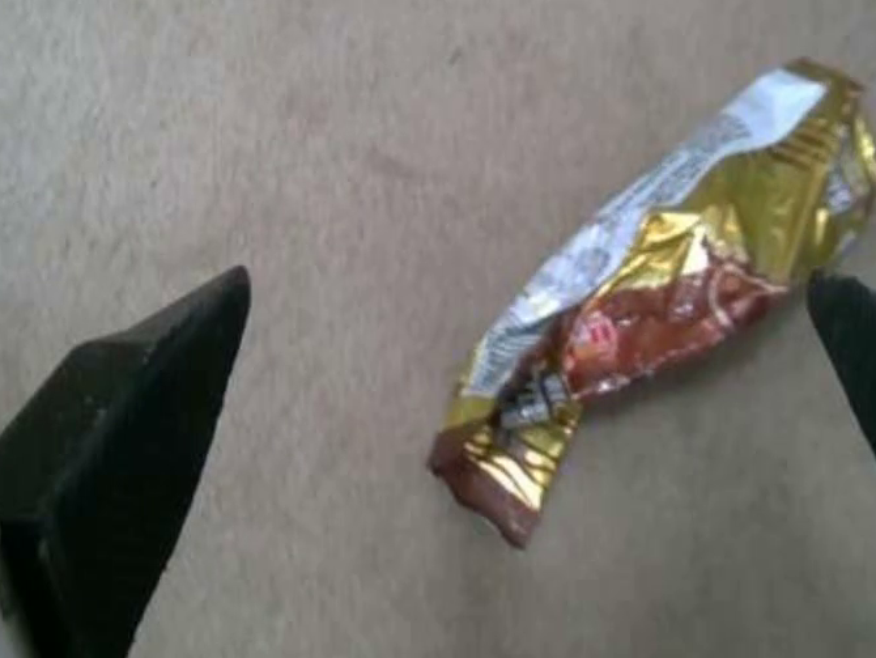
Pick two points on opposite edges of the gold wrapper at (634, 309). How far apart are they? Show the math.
Real size ≈ 21.3 cm
Edge pixels: (445, 482), (860, 105)
Apparent size = √((860 - 445)² + (482 - 105)²) = 561 px
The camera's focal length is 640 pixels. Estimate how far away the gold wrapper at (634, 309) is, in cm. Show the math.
Depth = focal length · real size / apparent size = 640 · 21.3 / 561 = 24.3 cm
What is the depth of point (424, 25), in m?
0.32
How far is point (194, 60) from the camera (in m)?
0.30
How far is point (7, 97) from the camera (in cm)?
29.5
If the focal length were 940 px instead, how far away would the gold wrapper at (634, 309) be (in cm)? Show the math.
Depth = focal length · real size / apparent size = 940 · 21.3 / 561 = 35.7 cm
